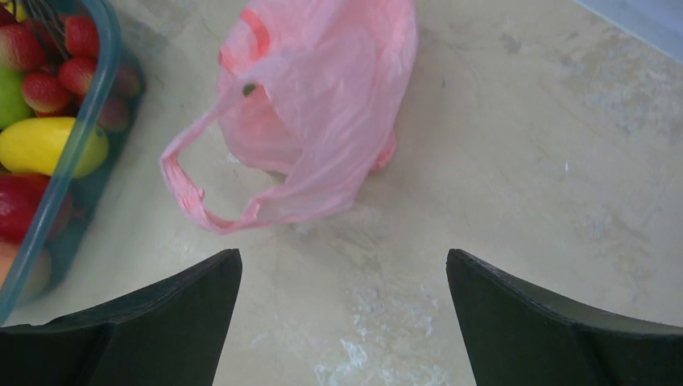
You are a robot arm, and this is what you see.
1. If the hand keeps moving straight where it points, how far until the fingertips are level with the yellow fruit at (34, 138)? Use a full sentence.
The fingertips would come level with the yellow fruit at (34, 138) after a forward move of 191 millimetres.
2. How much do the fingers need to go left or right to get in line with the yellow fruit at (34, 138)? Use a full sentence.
The lateral shift required before the jaws line up with the yellow fruit at (34, 138) is 303 millimetres to the left.
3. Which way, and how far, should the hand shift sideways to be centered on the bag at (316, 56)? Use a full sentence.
The TCP must translate sideways to align with the bag, by 19 millimetres to the left.
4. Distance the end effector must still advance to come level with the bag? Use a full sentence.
Only counting the approach direction, the bag is forward of the fingertip plane by 150 millimetres.
